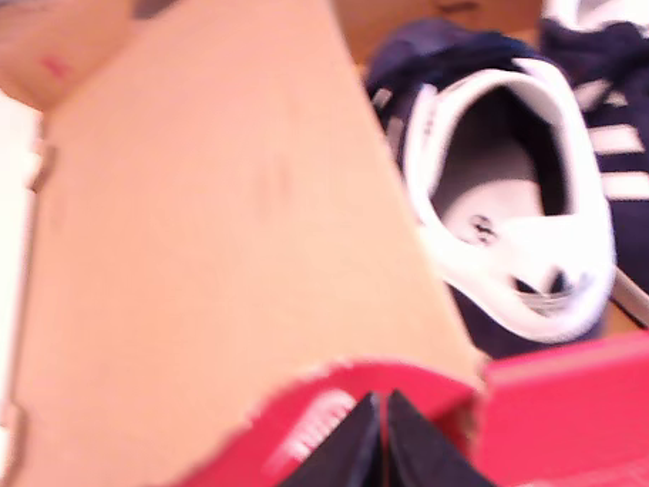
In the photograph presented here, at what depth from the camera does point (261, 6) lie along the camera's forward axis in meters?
0.335

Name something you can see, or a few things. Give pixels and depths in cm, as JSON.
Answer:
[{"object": "box lid", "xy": [208, 247], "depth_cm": 25.7}]

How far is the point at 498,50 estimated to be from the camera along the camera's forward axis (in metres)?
0.292

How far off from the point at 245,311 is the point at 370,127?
80mm

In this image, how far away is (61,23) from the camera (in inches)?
16.68

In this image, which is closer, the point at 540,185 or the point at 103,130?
the point at 540,185

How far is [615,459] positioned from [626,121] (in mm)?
158

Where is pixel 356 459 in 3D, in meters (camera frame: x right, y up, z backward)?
(0.005, -0.034, -0.099)

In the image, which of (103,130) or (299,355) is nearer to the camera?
(299,355)

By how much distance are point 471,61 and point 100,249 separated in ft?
0.630

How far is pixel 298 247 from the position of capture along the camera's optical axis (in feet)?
0.737

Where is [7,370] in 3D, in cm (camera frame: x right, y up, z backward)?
(-13.9, -5.7, -29.3)

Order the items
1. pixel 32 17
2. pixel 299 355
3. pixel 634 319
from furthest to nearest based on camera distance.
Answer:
pixel 32 17 > pixel 634 319 > pixel 299 355

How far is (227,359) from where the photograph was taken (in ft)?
0.727

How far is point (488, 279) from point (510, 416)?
0.050 m

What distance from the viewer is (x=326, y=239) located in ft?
0.715

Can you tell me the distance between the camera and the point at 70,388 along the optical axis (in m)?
0.269

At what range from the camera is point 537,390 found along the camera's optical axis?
16.6 centimetres
